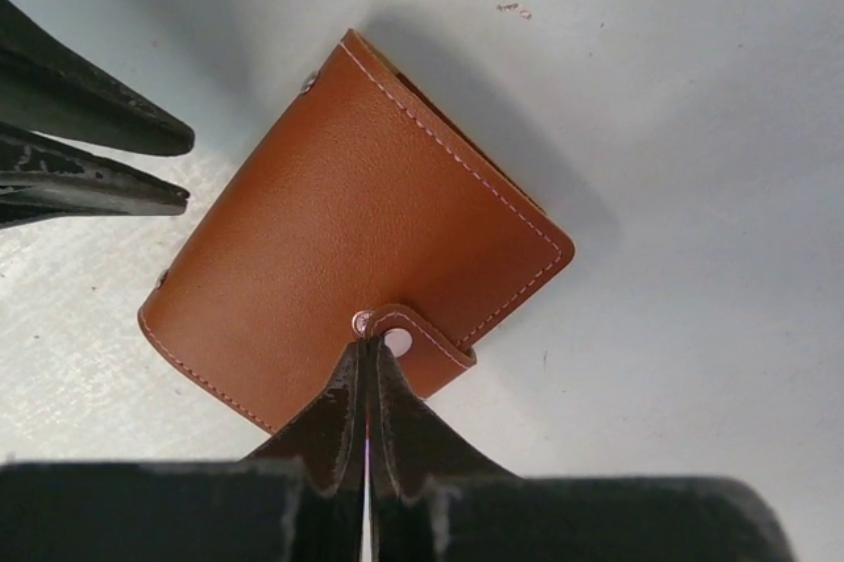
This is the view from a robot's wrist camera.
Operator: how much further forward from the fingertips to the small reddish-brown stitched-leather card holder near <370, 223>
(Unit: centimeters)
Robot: That'd be 2.1 cm.
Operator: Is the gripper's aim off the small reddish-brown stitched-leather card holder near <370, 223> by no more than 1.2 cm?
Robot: No
